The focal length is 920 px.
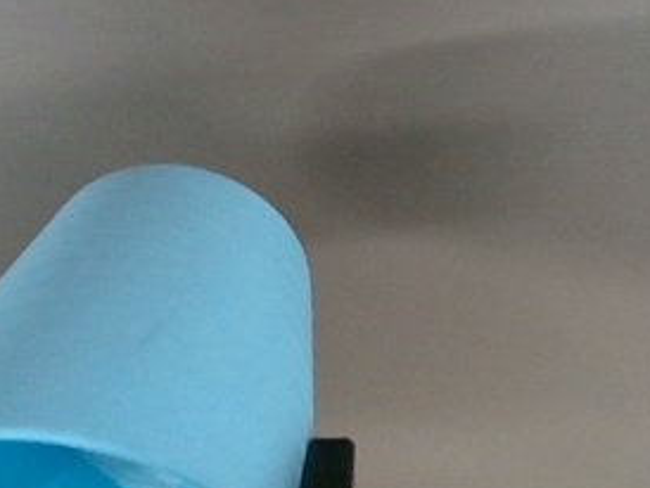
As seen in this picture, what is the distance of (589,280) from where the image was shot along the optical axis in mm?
266

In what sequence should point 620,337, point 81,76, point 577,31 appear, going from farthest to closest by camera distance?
1. point 620,337
2. point 81,76
3. point 577,31

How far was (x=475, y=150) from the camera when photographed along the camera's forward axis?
0.247 meters

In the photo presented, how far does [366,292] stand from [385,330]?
0.052ft

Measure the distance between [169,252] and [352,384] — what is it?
163mm

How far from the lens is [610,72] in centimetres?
22.6

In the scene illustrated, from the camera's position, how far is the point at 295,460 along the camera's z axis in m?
0.150

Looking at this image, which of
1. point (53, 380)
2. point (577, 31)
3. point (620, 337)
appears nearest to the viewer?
point (53, 380)

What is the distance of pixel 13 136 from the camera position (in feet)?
0.889

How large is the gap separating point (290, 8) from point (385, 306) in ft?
0.328

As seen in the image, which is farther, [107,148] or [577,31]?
[107,148]

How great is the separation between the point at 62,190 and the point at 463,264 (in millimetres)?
122

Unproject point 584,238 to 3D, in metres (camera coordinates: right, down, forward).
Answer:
(0.073, -0.002, 0.257)

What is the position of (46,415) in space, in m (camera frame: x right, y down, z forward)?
(-0.035, 0.021, 0.119)

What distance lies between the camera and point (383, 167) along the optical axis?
0.255 m

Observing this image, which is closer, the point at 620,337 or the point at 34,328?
the point at 34,328

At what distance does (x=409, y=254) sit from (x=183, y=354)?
144 mm

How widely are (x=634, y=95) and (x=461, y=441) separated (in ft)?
0.457

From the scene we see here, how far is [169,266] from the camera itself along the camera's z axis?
0.152 m

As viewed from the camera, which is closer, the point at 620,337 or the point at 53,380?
the point at 53,380

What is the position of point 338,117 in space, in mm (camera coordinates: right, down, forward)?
(4, -35, 248)

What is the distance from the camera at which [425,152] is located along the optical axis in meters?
0.250

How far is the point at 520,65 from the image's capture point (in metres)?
0.229
